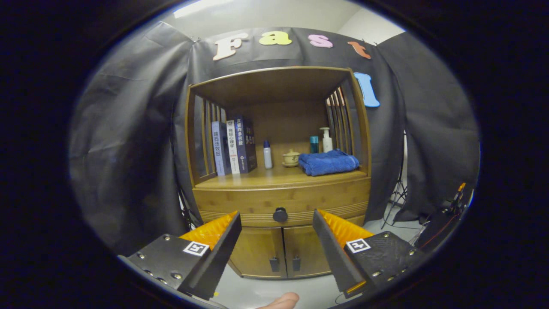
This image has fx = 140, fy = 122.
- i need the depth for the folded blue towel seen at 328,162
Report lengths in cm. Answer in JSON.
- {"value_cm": 40.6}
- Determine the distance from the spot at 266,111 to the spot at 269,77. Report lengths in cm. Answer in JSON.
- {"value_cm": 29.8}
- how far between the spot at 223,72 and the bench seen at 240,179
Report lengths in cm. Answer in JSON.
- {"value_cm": 77.4}
